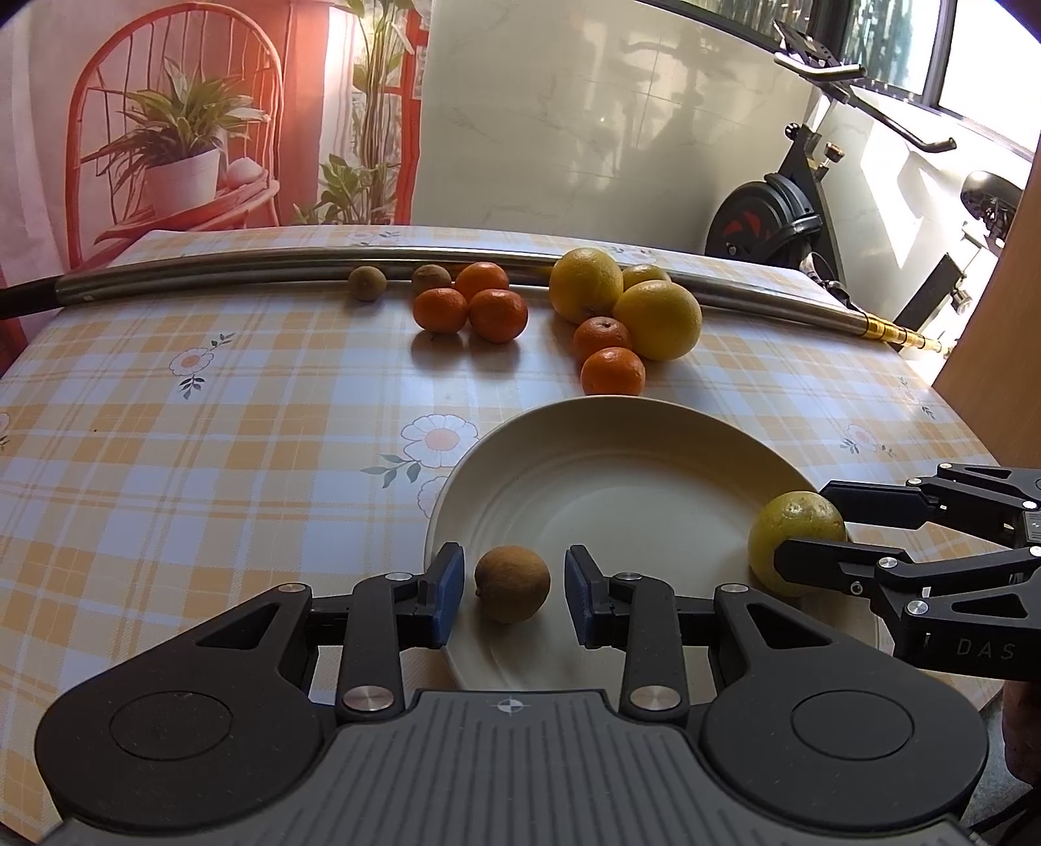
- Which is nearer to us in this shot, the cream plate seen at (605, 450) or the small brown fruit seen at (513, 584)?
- The closer one is the small brown fruit.
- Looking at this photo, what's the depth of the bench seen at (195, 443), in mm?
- Approximately 213 mm.
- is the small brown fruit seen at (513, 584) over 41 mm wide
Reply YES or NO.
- NO
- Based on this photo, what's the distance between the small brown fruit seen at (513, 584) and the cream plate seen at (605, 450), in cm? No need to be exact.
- About 11 cm, straight-line.
